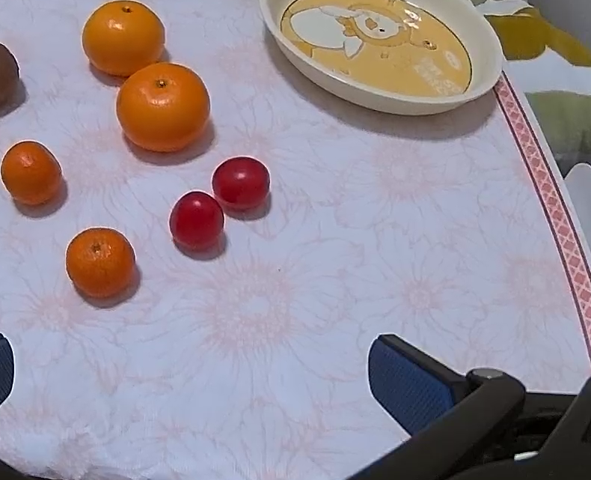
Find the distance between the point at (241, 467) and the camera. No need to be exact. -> approx. 25 cm
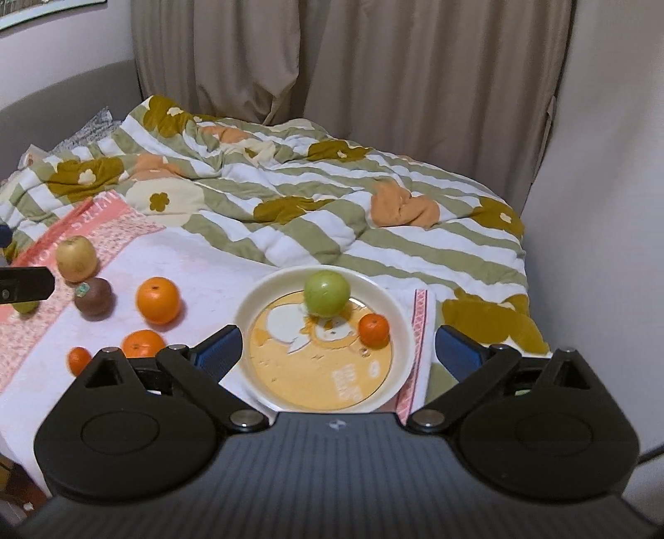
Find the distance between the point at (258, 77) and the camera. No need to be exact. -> approx. 121 cm
